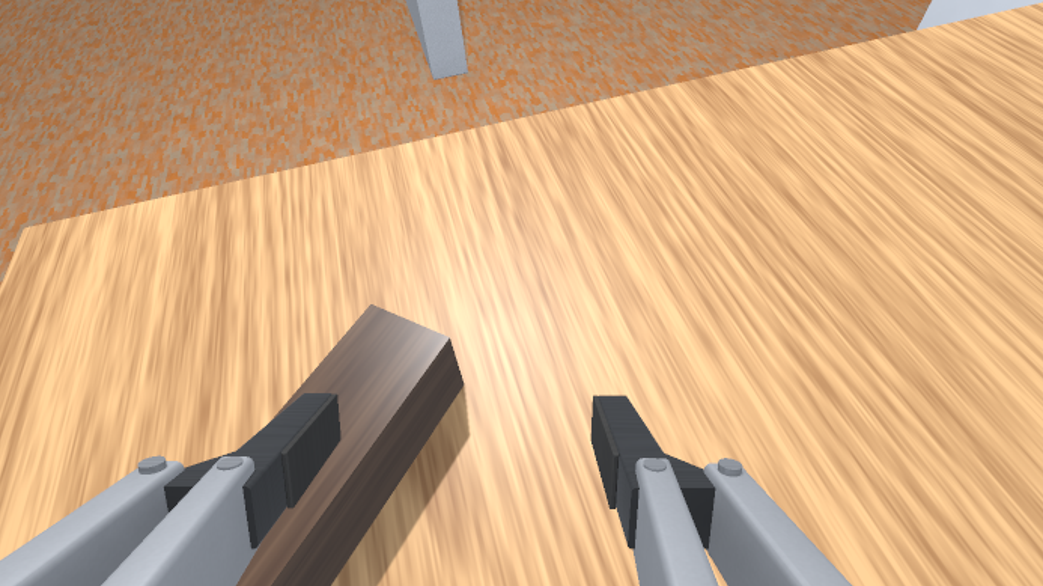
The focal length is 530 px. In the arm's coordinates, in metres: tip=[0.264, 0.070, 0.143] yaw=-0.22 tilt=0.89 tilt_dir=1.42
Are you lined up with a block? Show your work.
Block: pixel (374, 455)
Where the gripper would land if lowered straight down: (491, 490)
Error right in the picture ~ -0.036 m
Error up in the picture ~ 0.002 m
Picture right, in the arm's axes = (cos(yaw), sin(yaw)) = (cos(-0.22), sin(-0.22)) = (0.976, -0.218)
Picture up, in the arm's axes = (-sin(yaw), cos(yaw)) = (0.218, 0.976)
Move = error right * picture right + error up * picture up = -0.036 * (0.976, -0.218) + 0.002 * (0.218, 0.976) = (-0.035, 0.010) m
Target = tip + move = (0.264, 0.070) + (-0.035, 0.010) = (0.229, 0.080) m
Distance to move = sqrt((-0.035)**2 + 0.010**2) = 0.036 m
Lined up (within 0.02 m)? 0.036 >= 0.02, so no
